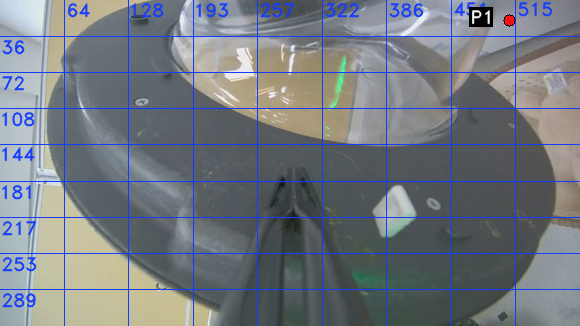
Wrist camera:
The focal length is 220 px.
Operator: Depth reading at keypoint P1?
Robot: 36.2 cm.
